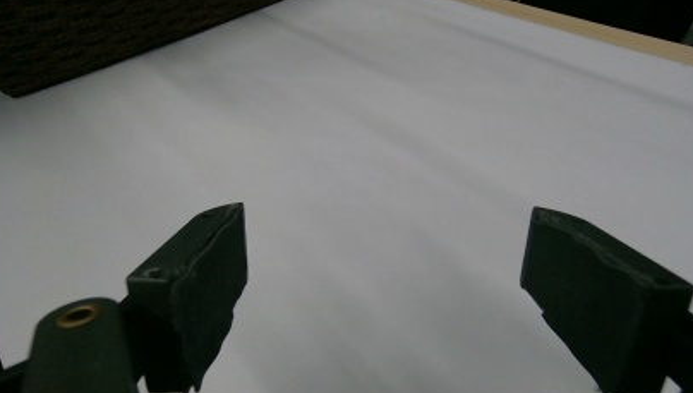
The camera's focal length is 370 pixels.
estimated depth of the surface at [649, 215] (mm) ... 216
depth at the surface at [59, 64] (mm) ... 338
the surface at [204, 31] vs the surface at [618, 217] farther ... surface at [204, 31]
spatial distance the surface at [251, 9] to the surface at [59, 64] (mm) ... 212
